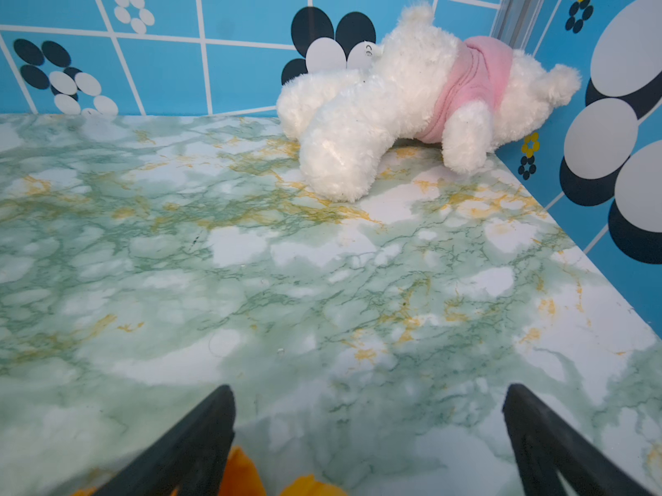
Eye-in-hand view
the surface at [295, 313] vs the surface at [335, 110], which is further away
The surface at [335, 110]
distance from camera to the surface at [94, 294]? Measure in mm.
Roughly 206 millimeters
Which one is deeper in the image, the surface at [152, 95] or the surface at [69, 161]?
The surface at [152, 95]
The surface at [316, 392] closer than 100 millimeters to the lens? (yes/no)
No
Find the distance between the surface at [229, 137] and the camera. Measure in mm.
Roughly 353 millimeters
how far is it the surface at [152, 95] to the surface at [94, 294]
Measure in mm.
Roughly 303 millimeters
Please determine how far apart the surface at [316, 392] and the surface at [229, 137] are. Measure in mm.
Roughly 302 millimeters
